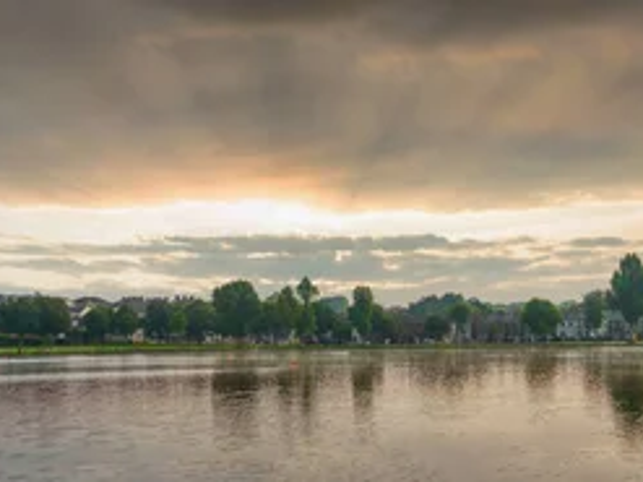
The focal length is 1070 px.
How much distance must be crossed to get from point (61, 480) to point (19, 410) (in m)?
27.0

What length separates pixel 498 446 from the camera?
39.4m

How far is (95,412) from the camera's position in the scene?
57.3 meters

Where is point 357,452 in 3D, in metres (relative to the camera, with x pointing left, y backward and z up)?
(-1.35, -39.06, -7.66)

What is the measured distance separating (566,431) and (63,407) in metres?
29.6

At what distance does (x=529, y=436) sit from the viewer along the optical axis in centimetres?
4236

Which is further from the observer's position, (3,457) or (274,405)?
(274,405)

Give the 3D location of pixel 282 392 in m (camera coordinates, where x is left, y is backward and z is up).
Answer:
(2.48, -71.86, -9.99)

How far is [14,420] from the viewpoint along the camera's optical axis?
5341 cm

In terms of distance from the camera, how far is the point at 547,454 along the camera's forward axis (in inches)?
1450

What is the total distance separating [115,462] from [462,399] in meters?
28.9

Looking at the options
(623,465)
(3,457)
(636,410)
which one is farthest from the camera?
(636,410)

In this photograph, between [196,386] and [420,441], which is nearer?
[420,441]

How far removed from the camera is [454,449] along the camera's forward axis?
128ft

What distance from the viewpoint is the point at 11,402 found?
215 feet

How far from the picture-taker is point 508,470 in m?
33.6

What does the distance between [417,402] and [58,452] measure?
2516 cm

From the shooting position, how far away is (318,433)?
148ft

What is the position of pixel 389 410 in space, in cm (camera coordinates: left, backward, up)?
(-355, -5585, -883)

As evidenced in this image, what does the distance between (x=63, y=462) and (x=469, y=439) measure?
49.5ft

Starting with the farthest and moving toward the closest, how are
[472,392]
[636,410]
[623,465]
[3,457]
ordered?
[472,392] > [636,410] > [3,457] > [623,465]

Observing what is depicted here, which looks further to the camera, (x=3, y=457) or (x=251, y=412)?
(x=251, y=412)

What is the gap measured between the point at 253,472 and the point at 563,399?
101ft
